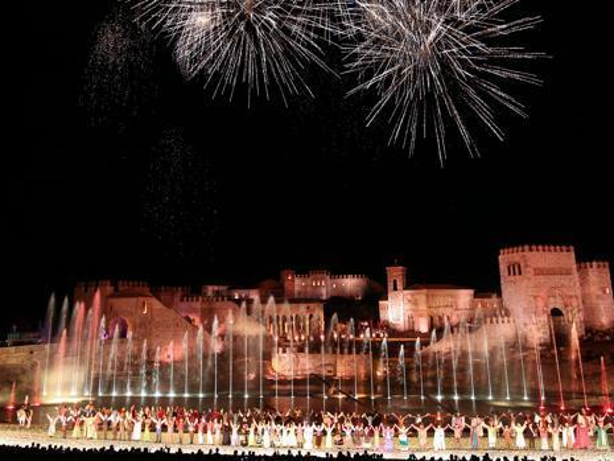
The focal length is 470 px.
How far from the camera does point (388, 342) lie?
1686 inches

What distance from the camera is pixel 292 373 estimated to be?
39.0 meters

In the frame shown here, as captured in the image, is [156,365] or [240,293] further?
[240,293]

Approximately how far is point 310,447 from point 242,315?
33530 mm

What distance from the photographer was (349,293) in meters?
69.6

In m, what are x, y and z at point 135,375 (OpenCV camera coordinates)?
(-13.56, 11.55, 37.82)

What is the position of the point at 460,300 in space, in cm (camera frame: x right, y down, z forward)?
(1606, 737, 4845)

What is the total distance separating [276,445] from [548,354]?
82.0ft

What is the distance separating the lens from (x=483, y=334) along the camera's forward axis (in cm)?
3656

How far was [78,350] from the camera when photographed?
37.3 meters

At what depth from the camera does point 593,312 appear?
3925 centimetres

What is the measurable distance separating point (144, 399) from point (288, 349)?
12.0 meters

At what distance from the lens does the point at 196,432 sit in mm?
17867

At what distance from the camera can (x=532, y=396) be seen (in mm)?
28461

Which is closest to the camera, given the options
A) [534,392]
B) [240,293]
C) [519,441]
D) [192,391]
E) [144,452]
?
[144,452]

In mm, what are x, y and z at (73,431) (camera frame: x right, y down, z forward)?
(-8663, 7475, 17832)

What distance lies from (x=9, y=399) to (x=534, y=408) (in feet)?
105

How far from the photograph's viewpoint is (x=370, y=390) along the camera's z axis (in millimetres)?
33507

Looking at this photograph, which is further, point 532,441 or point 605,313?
point 605,313

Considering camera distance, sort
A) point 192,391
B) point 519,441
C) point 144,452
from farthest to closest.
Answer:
point 192,391 → point 519,441 → point 144,452

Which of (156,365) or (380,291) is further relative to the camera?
(380,291)

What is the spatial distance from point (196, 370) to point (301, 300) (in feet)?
64.8

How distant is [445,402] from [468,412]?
4.14 m
